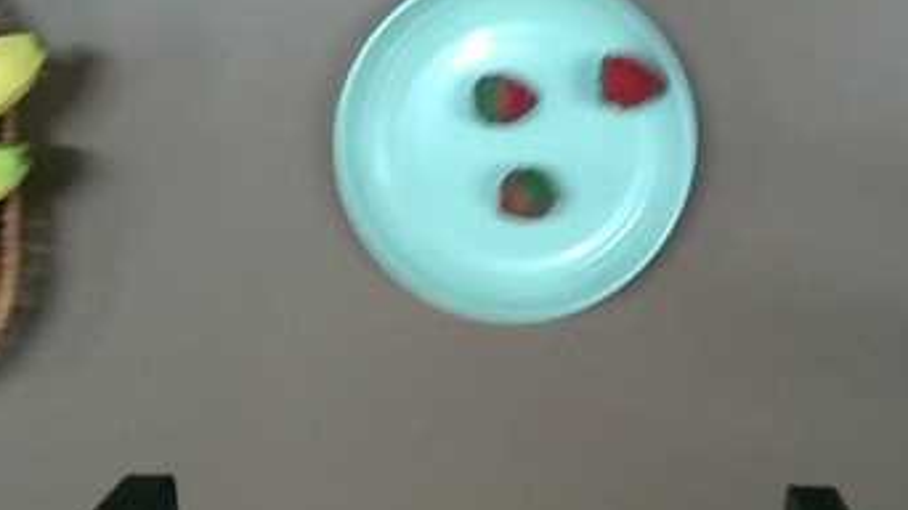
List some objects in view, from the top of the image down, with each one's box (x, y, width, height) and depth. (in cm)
- red strawberry: [600, 53, 66, 56]; 55.9 cm
- red strawberry: [473, 74, 66, 51]; 55.9 cm
- red strawberry: [499, 167, 59, 53]; 57.8 cm

